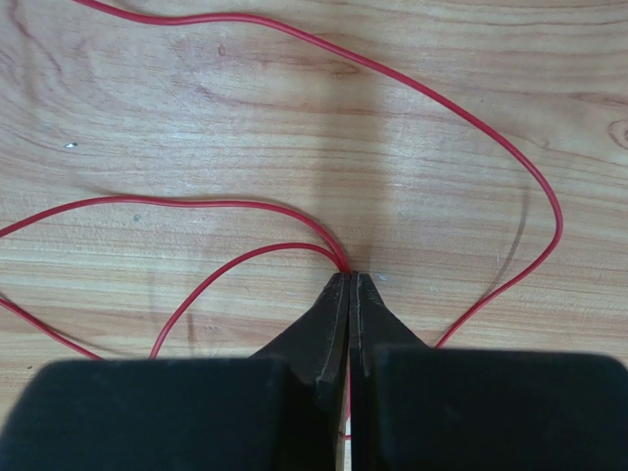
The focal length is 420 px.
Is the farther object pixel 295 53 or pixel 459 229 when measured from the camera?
pixel 459 229

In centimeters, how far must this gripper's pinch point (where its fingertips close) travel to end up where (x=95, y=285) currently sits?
8.8

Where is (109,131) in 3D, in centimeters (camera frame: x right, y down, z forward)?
(-5.9, -3.0, 12.7)

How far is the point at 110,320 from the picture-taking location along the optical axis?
0.533 feet

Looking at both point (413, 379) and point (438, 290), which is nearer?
point (413, 379)

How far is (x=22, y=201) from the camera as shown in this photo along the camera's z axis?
13.9 centimetres

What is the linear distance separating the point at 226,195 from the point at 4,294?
91mm

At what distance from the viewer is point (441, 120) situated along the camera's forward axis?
0.400 feet

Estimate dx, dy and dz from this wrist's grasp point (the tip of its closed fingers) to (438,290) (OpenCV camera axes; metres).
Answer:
(0.034, 0.004, 0.004)

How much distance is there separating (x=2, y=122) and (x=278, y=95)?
0.079 m

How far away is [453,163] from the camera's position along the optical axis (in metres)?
0.128

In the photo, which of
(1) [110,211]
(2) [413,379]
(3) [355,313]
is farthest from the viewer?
(1) [110,211]

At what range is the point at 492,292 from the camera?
146mm

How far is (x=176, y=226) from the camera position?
14.2 cm

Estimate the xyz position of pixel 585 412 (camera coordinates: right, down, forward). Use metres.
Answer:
(0.020, 0.013, 0.029)

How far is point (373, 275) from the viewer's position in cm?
15.0

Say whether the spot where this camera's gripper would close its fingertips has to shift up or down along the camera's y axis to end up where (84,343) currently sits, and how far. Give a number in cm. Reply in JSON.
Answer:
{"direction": "down", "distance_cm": 2.5}

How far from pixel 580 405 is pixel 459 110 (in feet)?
0.341

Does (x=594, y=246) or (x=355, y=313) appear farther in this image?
(x=594, y=246)

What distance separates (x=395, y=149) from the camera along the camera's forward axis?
12.7 cm

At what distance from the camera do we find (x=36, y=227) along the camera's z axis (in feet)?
0.469

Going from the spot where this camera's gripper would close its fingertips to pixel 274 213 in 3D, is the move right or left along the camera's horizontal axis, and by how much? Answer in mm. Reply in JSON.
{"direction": "left", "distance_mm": 24}

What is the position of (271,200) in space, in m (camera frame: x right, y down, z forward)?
(-0.013, -0.011, 0.136)

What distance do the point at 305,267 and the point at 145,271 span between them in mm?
55

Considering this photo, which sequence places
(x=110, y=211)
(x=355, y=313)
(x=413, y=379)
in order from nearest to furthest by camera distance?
(x=413, y=379), (x=355, y=313), (x=110, y=211)

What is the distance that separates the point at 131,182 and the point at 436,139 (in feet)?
0.310

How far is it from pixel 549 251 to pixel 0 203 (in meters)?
0.181
